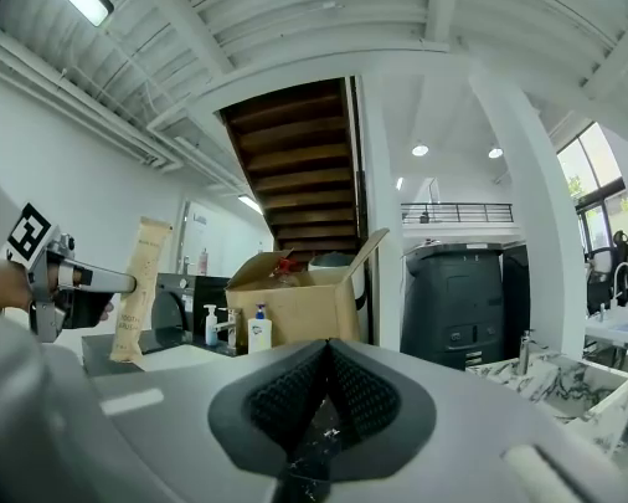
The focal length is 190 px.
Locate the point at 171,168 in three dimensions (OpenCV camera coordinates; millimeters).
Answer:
(-1909, -1090, 2090)

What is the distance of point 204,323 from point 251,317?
0.718 meters

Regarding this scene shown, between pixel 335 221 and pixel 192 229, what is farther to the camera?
pixel 192 229

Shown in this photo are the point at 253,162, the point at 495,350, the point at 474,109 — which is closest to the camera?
the point at 495,350

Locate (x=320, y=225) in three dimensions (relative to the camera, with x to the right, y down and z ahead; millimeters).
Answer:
(93, -365, 2598)

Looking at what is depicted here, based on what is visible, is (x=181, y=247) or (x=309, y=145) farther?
(x=181, y=247)

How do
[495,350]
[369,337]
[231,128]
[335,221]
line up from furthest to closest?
[335,221] → [231,128] → [369,337] → [495,350]

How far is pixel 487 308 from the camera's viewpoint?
2.414 ft

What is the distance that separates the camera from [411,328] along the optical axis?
3.145 ft

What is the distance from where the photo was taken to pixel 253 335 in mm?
652

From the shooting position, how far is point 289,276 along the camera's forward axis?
1.080 metres

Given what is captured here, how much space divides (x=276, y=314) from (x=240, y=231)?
351.6cm

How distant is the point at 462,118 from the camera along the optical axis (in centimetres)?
305.9

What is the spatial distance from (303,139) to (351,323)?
5.793 ft

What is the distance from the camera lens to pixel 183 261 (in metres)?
2.586

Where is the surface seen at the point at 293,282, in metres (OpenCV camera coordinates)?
(-0.119, 0.178, 1.071)

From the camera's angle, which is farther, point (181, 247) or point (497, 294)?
point (181, 247)

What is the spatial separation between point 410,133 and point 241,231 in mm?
4772

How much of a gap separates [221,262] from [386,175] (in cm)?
327.1

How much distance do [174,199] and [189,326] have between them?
2.207 meters

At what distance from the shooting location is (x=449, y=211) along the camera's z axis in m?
5.085

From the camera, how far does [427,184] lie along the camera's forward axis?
17.428 feet

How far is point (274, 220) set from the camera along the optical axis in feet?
8.511
